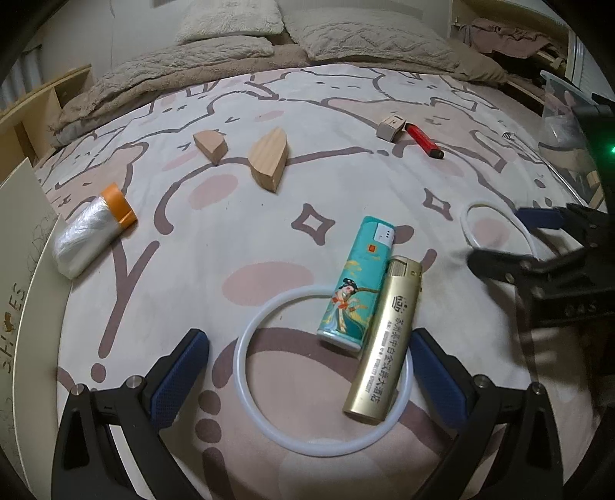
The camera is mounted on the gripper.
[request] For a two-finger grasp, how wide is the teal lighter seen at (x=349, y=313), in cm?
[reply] 2.0 centimetres
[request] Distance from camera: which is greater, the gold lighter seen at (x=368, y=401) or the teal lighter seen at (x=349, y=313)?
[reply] the teal lighter
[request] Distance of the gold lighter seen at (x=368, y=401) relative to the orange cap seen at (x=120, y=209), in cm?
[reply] 20.8 centimetres
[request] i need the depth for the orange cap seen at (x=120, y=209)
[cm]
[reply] 14.3 centimetres
